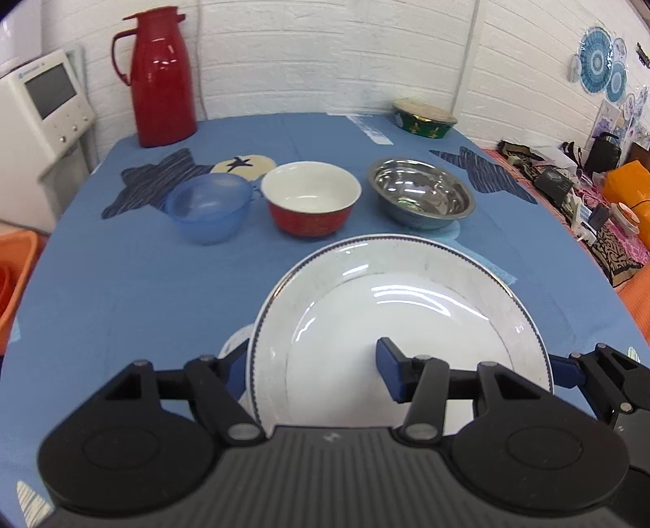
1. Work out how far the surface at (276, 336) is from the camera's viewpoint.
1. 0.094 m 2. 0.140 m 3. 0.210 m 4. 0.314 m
2.
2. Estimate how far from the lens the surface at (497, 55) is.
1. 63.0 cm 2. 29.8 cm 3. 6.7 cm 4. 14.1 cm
1.
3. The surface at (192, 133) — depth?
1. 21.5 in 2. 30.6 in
1.
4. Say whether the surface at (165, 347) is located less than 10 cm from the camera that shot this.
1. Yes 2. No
2.
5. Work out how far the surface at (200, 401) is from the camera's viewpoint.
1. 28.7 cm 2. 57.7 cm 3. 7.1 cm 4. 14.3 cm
3.
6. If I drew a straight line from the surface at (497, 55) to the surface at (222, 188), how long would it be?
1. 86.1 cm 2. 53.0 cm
1.
